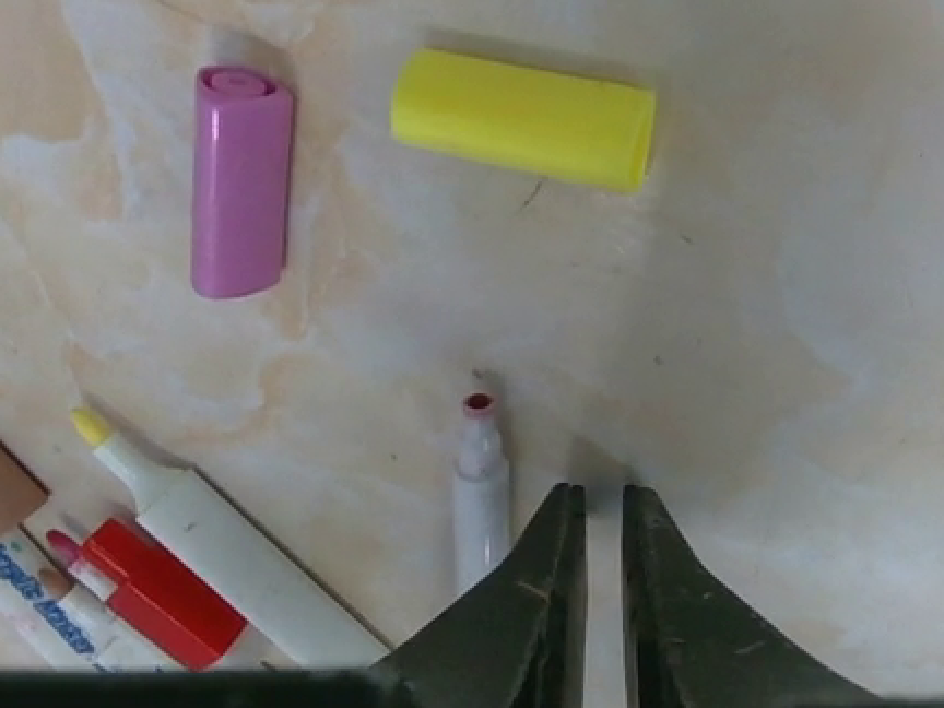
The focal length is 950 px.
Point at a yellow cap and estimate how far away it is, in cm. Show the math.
Pixel: (560, 125)
Edge pixels: (394, 96), (650, 142)
Apparent size = √((650 - 394)² + (142 - 96)²) = 260 px
True size ≈ 3.1 cm
Depth = focal length × true size / apparent size = 950 × 3.1 / 260 = 11.3 cm
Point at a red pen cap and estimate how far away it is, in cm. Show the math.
Pixel: (169, 606)
Edge pixels: (87, 538), (225, 649)
Apparent size = √((225 - 87)² + (649 - 538)²) = 177 px
True size ≈ 3.3 cm
Depth = focal length × true size / apparent size = 950 × 3.3 / 177 = 17.7 cm
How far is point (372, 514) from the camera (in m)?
0.167
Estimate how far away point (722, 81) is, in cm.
11.1
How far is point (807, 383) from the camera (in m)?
0.131
